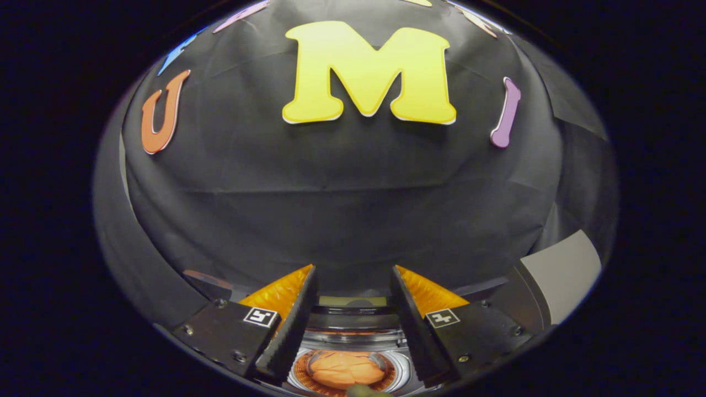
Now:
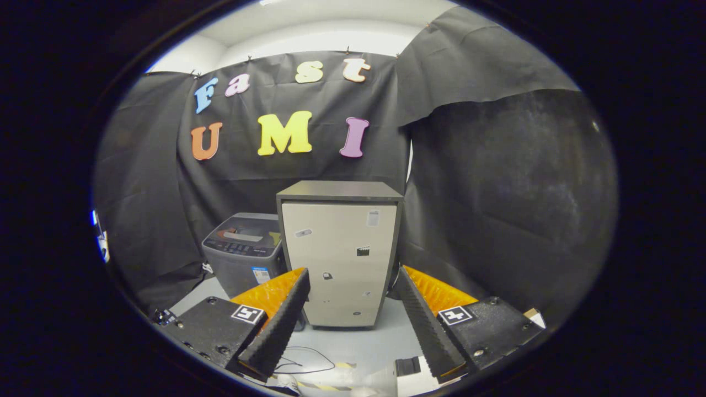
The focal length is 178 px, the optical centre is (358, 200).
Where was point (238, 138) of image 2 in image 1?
[253, 89]
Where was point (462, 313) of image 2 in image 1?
on the gripper
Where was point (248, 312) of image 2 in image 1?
on the gripper
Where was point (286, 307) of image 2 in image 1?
on the gripper
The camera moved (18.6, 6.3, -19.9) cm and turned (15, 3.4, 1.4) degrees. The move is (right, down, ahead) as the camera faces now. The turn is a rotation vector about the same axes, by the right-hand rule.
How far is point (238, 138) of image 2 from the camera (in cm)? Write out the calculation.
In image 1: (253, 89)
Lens distortion: too large to triangulate
Estimated depth ≈ 48.9 cm
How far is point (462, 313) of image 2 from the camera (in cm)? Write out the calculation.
In image 1: it moves with the camera, so can't triangulate
Estimated depth ≈ 5.9 cm
